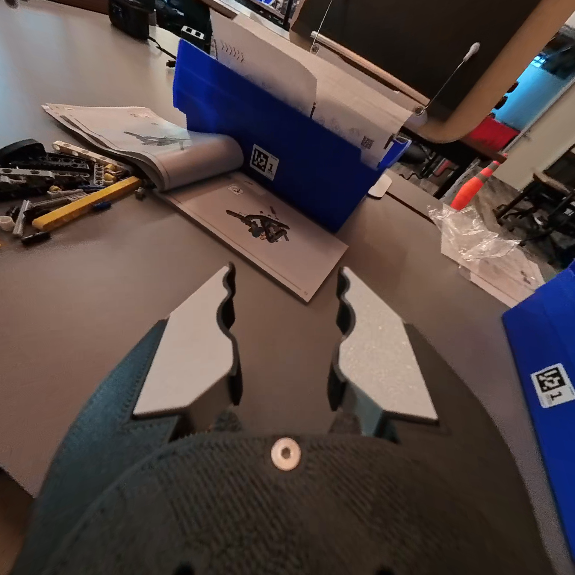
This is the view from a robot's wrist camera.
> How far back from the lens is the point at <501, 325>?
335 mm.
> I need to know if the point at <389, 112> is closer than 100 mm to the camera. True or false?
False.
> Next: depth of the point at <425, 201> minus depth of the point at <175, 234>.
336 mm.
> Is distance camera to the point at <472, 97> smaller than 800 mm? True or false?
True.
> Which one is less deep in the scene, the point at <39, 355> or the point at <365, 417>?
The point at <365, 417>.
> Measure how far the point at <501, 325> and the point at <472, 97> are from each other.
318 mm.
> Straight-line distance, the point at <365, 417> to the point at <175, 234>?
222 mm.
